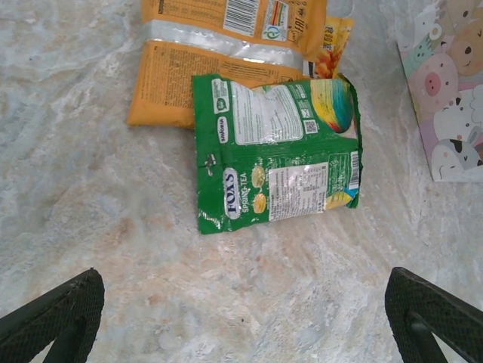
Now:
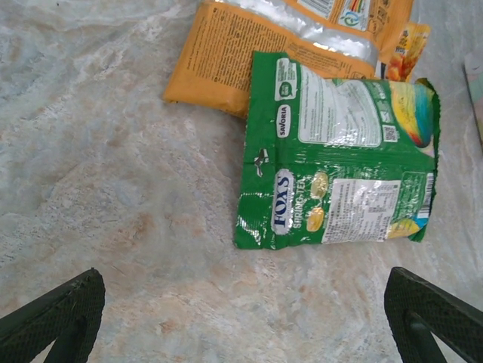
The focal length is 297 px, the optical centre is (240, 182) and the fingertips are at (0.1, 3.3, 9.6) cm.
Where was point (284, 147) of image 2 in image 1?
[226, 150]
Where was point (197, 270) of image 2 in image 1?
[172, 255]
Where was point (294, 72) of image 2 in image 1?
[226, 89]
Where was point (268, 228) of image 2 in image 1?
[224, 215]
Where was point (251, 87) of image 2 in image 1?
[194, 106]
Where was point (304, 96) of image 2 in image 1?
[236, 108]
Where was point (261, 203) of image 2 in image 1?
[215, 197]
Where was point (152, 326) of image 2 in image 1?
[142, 300]
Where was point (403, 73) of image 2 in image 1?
[332, 66]
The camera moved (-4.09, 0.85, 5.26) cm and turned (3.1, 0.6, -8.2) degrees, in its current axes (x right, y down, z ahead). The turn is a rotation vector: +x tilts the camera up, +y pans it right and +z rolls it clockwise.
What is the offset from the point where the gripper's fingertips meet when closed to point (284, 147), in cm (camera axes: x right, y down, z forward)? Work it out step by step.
Match in image 1: (226, 150)
Lens distortion: small
Corrected for the turn = (226, 150) rotated by (-3.1, -0.6, 8.2) degrees = (227, 164)
Parallax in x = 227 - 284 = -57 px
Pixels from centre = 227 - 240 = -13 px
Depth = (focal length * move right - pixels from centre * move ahead) / parallax = (297 * (-4.09) - (-13) * 5.26) / (-57) = (-1214.73 - (-68.38)) / (-57) = -1146.35 / (-57) = 20.1 cm
Right of the camera = (x - centre x) * depth / focal length = (284 - 240) * 20.1 / 297 = 3.0 cm
Down from the camera = (y - centre y) * depth / focal length = (147 - 182) * 20.1 / 297 = -2.4 cm
From the fingertips = (right, down, depth) - fingertips = (3.0, -2.4, 20.1) - (0.1, 3.3, 9.6) = (2.9, -5.7, 10.5) cm
Between the fingers? no
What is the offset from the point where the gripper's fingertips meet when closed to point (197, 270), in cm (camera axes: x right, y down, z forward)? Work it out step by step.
Match in image 1: (172, 255)
Lens distortion: small
Corrected for the turn = (172, 255) rotated by (-3.1, -0.6, 8.2) degrees = (157, 262)
Parallax in x = 157 - 197 = -40 px
Pixels from centre = 157 - 240 = -83 px
Depth = (focal length * move right - pixels from centre * move ahead) / parallax = (297 * (-4.09) - (-83) * 5.26) / (-40) = (-1214.73 - (-436.58)) / (-40) = -778.15 / (-40) = 19.5 cm
Right of the camera = (x - centre x) * depth / focal length = (197 - 240) * 19.5 / 297 = -2.8 cm
Down from the camera = (y - centre y) * depth / focal length = (270 - 182) * 19.5 / 297 = 5.8 cm
From the fingertips = (right, down, depth) - fingertips = (-2.8, 5.8, 19.5) - (0.1, 3.3, 9.6) = (-2.9, 2.5, 9.9) cm
Between the fingers? no
